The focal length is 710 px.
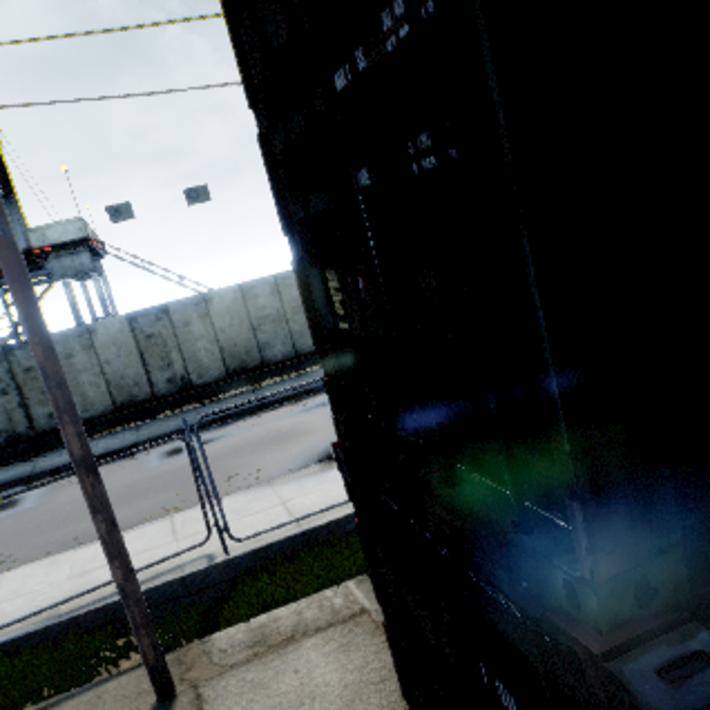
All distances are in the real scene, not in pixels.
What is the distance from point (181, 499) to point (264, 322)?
10.2 metres

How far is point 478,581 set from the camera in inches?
104

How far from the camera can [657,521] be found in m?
1.83

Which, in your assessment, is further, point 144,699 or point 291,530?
point 291,530

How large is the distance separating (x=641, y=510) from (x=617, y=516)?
0.25ft

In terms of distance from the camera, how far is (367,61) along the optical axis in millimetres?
2390

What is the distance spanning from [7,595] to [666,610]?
1194 centimetres

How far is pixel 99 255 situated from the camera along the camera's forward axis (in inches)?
1395

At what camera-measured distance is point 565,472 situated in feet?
6.09

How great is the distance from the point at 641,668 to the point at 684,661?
11 cm

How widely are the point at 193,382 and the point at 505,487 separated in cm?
2204

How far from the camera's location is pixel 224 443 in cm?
1841

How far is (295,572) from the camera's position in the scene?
9945 millimetres

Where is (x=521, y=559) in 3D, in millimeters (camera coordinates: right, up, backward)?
(552, -677, -2309)

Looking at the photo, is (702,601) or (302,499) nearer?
(702,601)

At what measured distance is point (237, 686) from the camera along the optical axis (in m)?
7.28

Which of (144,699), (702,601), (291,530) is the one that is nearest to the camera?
(702,601)

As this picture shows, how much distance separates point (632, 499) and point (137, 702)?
23.8 feet

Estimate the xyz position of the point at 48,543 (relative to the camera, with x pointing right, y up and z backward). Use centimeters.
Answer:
(-602, -375, -1410)

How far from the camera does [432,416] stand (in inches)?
105

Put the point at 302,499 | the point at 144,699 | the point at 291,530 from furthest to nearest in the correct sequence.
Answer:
the point at 302,499 > the point at 291,530 > the point at 144,699

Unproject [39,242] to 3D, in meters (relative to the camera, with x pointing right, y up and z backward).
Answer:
(-11.34, 4.00, -26.34)
